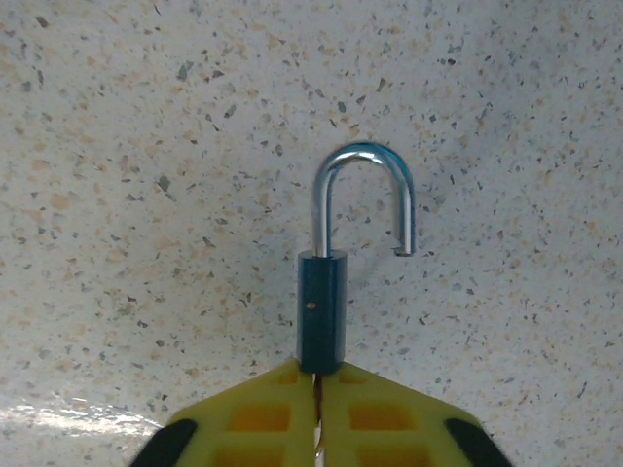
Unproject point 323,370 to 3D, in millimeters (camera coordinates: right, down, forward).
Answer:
(2, 28, 81)

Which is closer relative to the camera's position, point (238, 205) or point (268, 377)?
point (268, 377)

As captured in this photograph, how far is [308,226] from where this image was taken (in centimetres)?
12.2

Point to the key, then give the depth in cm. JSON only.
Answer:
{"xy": [316, 410], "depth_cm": 7.0}

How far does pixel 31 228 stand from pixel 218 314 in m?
0.055

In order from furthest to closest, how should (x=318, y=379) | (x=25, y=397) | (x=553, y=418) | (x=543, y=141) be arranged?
1. (x=553, y=418)
2. (x=543, y=141)
3. (x=25, y=397)
4. (x=318, y=379)

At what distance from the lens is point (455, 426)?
61 millimetres

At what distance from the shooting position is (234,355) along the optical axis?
121 mm

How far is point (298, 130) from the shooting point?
0.117 meters

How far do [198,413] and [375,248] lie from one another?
0.081 metres

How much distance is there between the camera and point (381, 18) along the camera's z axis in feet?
0.394

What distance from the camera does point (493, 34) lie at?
0.435 ft

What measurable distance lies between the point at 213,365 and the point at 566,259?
14.4 centimetres

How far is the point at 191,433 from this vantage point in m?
0.060

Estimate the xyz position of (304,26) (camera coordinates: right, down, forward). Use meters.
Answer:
(-0.003, -0.063, 0.114)

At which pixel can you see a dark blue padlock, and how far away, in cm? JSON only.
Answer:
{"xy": [323, 310], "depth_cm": 7.9}

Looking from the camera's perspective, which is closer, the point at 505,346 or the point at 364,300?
the point at 364,300

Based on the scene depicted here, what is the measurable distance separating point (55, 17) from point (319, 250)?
0.090m

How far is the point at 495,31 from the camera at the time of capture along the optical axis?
0.133m
